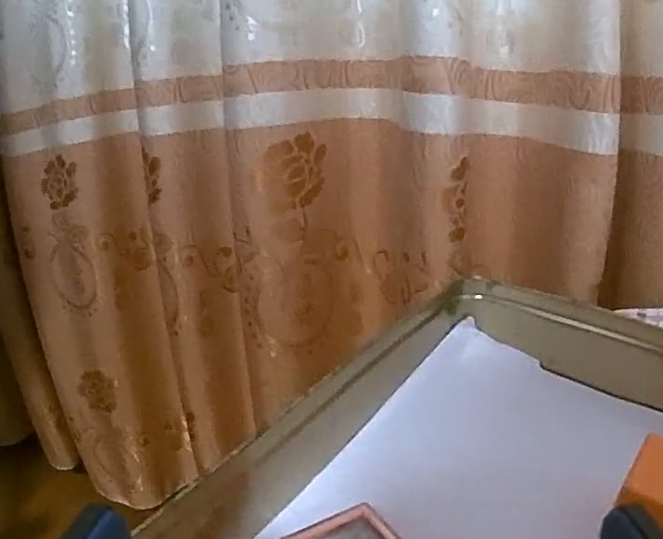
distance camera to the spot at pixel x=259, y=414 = 680 millimetres.
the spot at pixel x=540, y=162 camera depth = 481 millimetres.
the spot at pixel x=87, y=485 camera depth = 1036 millimetres.
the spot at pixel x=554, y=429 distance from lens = 250 millimetres.
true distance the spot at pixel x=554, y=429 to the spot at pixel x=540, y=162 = 300 millimetres.
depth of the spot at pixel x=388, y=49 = 549 millimetres.
